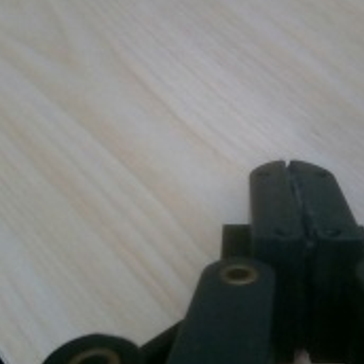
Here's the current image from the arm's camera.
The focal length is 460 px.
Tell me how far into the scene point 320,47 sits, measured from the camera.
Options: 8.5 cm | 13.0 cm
13.0 cm
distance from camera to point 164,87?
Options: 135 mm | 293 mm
135 mm
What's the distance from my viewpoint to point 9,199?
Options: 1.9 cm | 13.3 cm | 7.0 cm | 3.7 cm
13.3 cm
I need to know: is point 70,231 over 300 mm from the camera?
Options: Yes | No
No
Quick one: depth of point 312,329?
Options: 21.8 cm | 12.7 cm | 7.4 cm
7.4 cm
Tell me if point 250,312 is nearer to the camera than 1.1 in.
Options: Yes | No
No
